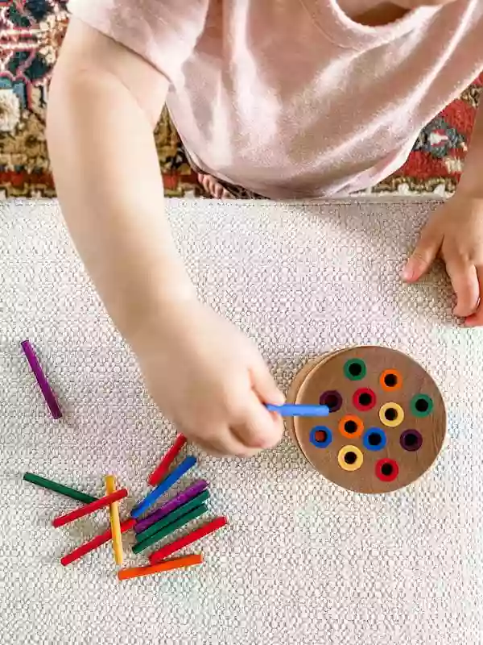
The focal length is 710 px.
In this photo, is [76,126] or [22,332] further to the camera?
[22,332]

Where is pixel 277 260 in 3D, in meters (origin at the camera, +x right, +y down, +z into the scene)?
(0.02, -0.04, 0.48)

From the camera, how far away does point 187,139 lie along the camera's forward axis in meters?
0.61

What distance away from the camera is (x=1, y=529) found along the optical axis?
0.45 m

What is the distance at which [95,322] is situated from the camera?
1.54ft

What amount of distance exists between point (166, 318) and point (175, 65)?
0.46 ft

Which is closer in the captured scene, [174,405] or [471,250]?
[174,405]

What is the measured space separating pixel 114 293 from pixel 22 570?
0.67 ft

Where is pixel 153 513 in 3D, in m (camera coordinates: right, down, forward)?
(-0.06, 0.12, 0.45)

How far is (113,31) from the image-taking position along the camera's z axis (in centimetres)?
35

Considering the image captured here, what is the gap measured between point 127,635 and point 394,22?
15.6 inches

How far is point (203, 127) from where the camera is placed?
1.80ft

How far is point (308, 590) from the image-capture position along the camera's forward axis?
0.44 m

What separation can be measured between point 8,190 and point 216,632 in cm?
53

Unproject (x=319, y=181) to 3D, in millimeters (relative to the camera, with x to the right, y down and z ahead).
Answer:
(67, -121, 604)

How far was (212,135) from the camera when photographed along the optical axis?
55 centimetres

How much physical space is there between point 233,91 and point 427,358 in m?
0.22

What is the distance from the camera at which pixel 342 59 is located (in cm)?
45

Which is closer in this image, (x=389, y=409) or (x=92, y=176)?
(x=92, y=176)

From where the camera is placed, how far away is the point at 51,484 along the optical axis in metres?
0.45

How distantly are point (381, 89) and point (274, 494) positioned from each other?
0.29m
